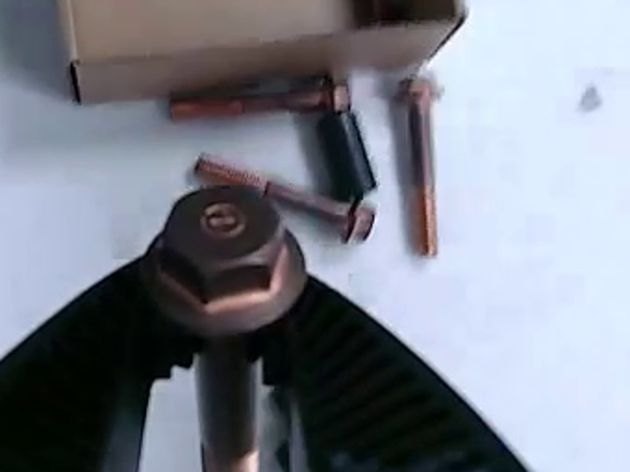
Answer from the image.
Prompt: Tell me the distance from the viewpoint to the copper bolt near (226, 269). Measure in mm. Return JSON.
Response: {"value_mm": 114}

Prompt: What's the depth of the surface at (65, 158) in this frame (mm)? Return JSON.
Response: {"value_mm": 338}

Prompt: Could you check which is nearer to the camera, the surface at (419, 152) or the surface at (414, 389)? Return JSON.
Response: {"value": "surface at (414, 389)"}

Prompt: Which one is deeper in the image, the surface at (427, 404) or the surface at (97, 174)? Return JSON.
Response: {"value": "surface at (97, 174)"}

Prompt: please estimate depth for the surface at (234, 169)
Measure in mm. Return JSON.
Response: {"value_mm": 348}

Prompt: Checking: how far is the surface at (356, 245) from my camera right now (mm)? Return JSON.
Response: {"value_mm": 354}

